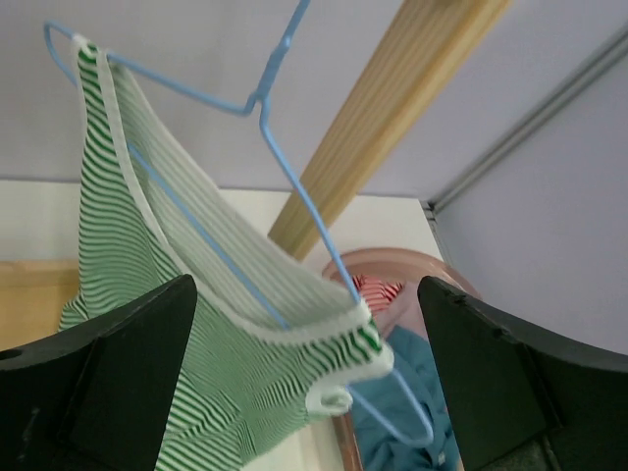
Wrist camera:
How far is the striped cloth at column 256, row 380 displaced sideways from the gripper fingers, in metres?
left 0.052 metres
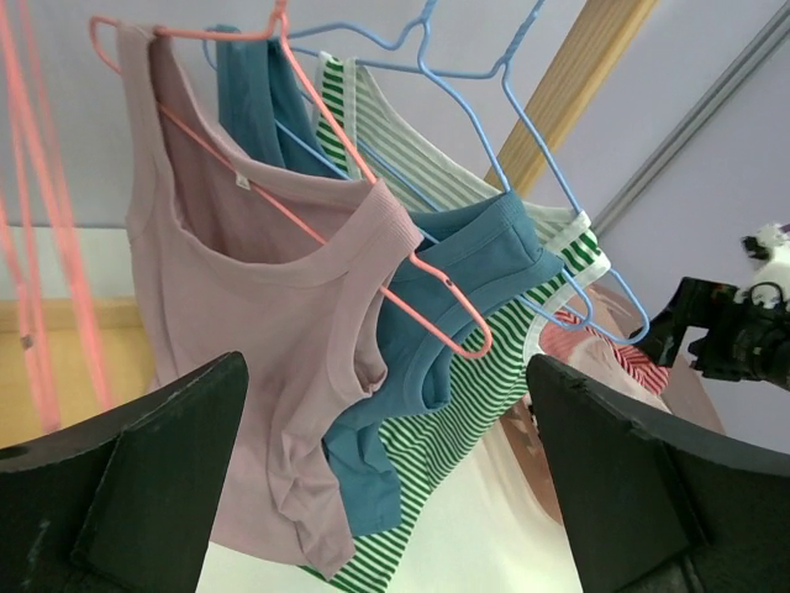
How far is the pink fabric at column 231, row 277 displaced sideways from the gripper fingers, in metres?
left 0.138 metres
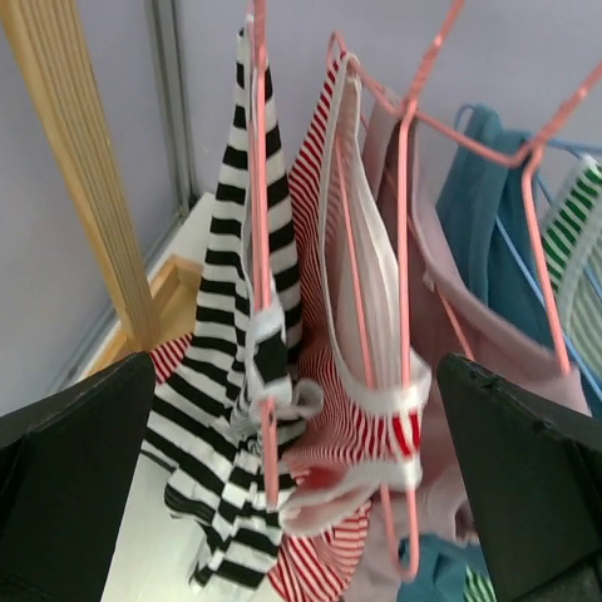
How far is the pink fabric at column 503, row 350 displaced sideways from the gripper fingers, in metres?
right 0.112 metres
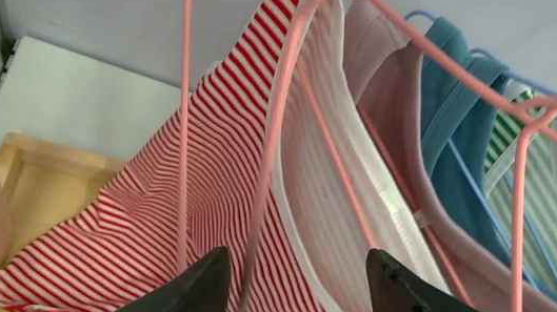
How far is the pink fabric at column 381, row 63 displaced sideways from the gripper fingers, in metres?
right 0.049 metres
